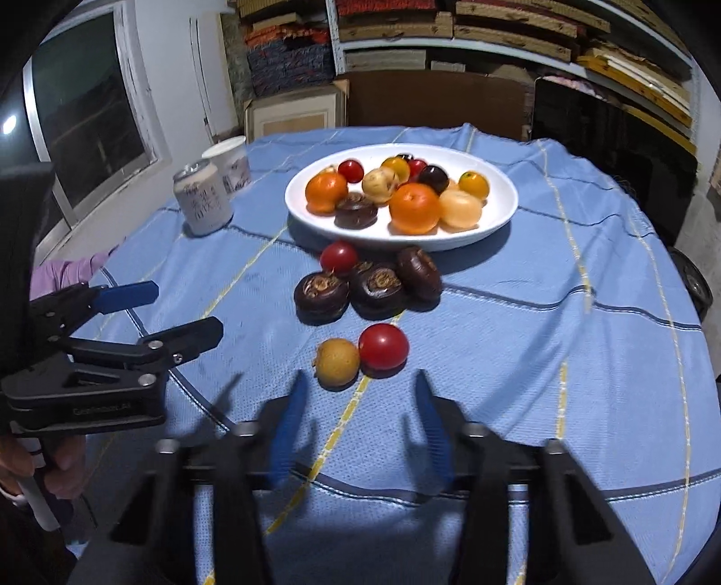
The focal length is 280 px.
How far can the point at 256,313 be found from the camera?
0.711 feet

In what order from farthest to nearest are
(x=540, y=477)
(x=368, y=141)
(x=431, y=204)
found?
(x=368, y=141) > (x=431, y=204) > (x=540, y=477)

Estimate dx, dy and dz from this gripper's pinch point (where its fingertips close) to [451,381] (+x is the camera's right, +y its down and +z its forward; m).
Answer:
(0.055, 0.010, 0.034)

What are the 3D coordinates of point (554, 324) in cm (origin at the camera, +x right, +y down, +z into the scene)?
(14.0, 1.3, 16.7)

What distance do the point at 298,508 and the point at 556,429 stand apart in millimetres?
160

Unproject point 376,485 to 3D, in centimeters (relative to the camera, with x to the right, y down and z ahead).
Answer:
(0.8, 9.6, 12.7)

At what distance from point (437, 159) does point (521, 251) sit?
0.638 ft

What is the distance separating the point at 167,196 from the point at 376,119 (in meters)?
1.111

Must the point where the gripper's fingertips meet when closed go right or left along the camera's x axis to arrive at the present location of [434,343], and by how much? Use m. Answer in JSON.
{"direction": "right", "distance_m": 0.048}

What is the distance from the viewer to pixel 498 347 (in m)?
0.175

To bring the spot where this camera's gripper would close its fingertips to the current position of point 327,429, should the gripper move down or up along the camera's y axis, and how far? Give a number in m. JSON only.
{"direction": "down", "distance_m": 0.036}

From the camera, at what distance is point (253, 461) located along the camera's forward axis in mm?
67

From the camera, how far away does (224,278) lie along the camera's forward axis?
25.1 centimetres

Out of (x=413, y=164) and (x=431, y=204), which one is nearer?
(x=431, y=204)

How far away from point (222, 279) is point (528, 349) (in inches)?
10.75

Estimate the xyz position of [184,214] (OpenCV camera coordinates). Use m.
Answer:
(-0.227, -0.118, 0.289)

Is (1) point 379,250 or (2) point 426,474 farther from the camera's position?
(1) point 379,250

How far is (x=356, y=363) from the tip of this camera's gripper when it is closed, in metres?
0.034

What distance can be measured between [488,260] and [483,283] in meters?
0.031

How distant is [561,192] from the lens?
0.315 metres

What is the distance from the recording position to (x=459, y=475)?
0.063 metres

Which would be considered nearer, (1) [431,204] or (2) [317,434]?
(2) [317,434]

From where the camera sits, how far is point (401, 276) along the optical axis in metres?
0.193

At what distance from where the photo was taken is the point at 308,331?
19.9cm

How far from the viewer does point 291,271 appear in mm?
244

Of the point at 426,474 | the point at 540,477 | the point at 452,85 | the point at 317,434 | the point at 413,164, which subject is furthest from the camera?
the point at 452,85

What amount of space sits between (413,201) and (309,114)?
51.75 inches
